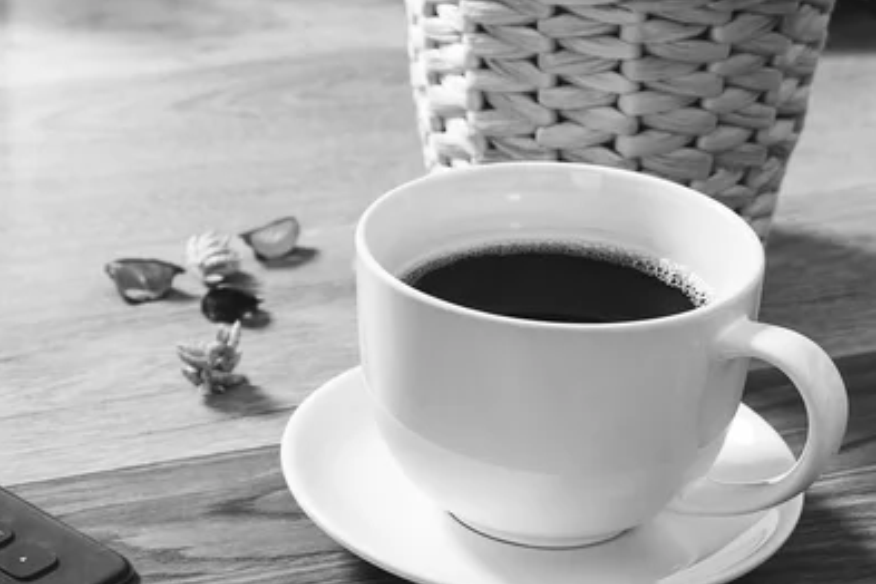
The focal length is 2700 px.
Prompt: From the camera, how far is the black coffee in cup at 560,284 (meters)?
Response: 0.710 m, roughly.

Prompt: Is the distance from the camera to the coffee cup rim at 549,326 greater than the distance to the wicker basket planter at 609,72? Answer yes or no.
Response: no

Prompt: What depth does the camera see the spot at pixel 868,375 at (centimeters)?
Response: Around 81.3 cm.

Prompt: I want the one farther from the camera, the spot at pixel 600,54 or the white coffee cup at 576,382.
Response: I'd go with the spot at pixel 600,54.

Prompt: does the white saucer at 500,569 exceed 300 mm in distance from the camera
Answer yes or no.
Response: yes

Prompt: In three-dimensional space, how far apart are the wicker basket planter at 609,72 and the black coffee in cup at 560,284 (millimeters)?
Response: 137 mm or so.

